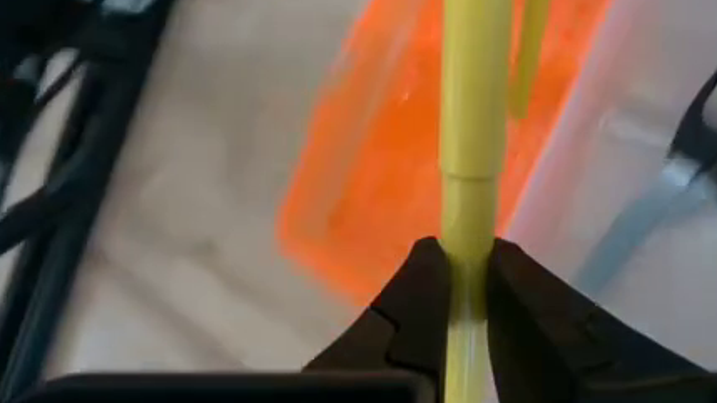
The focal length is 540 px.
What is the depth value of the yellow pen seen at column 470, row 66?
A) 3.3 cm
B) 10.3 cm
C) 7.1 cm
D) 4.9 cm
C) 7.1 cm

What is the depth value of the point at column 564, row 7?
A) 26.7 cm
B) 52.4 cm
A) 26.7 cm

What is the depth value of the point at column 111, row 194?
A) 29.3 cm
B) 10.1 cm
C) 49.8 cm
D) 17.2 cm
C) 49.8 cm

